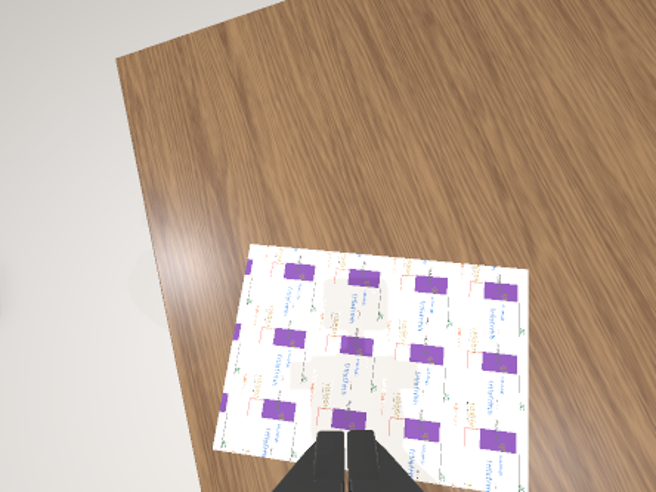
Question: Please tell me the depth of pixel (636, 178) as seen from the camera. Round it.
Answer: Somewhere near 0.42 m.

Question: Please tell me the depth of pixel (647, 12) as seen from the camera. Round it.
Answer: Somewhere near 0.47 m.

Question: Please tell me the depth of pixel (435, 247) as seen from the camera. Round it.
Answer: Somewhere near 0.43 m.

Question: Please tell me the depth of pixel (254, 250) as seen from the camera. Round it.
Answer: Somewhere near 0.45 m.

